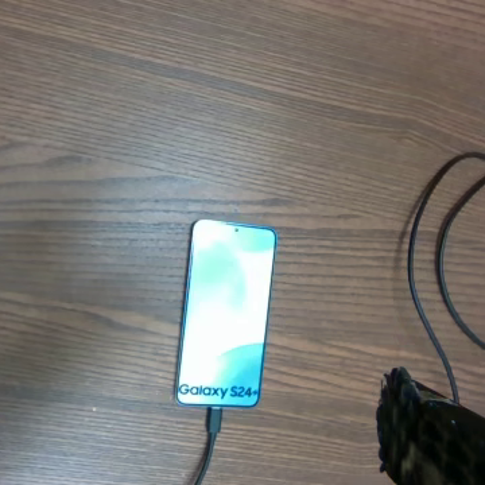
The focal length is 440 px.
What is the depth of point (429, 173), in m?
0.425
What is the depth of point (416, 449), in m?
0.084
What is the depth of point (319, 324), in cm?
40.4
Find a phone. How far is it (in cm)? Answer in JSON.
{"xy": [225, 313], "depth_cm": 37.7}
